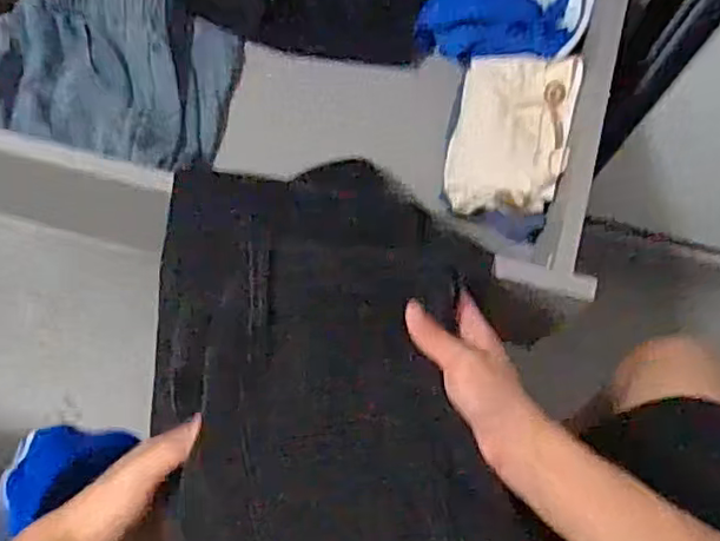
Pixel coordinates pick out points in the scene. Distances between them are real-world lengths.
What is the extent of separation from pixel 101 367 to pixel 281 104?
0.52 metres

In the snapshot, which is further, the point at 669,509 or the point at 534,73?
the point at 534,73

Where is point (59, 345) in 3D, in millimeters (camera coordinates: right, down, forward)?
(-461, 117, 1067)

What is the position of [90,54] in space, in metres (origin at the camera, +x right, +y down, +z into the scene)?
(-0.288, -0.226, 0.776)

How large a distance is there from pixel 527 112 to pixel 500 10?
0.14 meters

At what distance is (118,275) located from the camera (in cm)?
108.1

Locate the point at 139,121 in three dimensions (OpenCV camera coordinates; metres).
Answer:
(-0.233, -0.154, 0.762)

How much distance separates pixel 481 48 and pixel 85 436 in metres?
0.60

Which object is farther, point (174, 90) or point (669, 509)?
point (174, 90)

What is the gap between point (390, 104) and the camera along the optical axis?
838 millimetres

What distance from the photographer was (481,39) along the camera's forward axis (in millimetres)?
834

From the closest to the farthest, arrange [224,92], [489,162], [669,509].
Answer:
[669,509]
[489,162]
[224,92]

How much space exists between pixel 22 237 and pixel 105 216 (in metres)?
0.12

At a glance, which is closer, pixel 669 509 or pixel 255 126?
pixel 669 509

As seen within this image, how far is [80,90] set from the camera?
76.7 cm

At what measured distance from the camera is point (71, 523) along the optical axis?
40.7 centimetres

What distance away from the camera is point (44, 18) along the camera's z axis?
2.515 feet

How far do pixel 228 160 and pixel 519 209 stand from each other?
319 mm

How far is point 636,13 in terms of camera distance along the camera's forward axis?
2.641 ft

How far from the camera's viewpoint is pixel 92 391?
1.08m

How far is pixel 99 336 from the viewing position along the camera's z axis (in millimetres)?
1083

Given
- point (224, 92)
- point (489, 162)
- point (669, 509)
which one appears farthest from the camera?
point (224, 92)

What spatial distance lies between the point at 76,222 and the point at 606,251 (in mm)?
822
